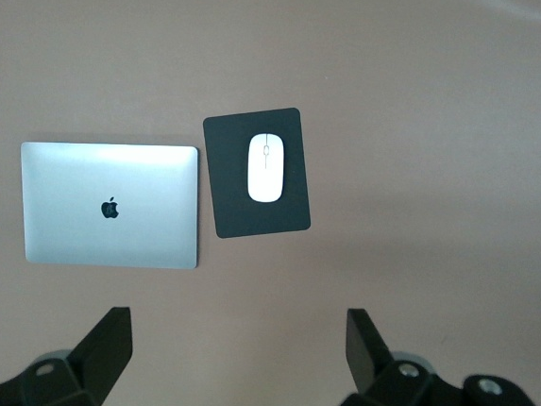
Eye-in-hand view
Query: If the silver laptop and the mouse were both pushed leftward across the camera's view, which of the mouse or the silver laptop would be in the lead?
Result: The silver laptop
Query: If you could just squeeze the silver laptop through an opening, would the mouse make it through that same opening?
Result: Yes
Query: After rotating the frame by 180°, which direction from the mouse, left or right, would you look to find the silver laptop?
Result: Right
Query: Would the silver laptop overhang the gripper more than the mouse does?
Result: Yes
